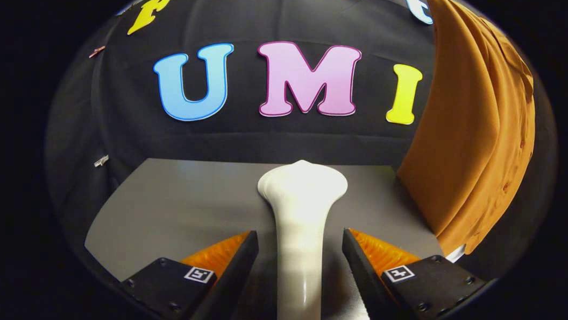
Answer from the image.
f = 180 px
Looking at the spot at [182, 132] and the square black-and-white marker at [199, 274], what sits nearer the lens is the square black-and-white marker at [199, 274].
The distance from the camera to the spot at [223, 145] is 68 cm.
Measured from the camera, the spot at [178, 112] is 57 cm away.
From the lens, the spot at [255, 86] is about 55 cm away.
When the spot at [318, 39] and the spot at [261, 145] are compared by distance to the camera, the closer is the spot at [318, 39].
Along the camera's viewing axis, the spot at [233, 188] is 24 cm out.
